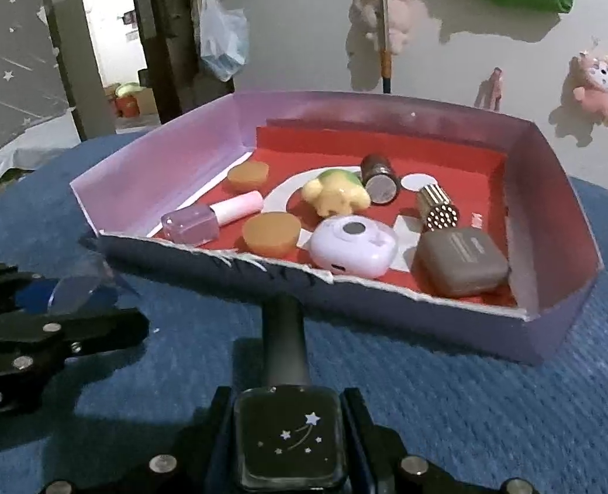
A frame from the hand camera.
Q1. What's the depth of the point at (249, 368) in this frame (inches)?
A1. 6.5

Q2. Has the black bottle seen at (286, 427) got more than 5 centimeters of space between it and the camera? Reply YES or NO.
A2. YES.

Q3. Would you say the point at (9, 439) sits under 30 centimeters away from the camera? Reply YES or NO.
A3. YES.

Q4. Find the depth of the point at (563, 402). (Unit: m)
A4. 0.130

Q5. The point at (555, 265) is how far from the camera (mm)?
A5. 171

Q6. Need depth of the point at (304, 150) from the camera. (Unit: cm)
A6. 36.8

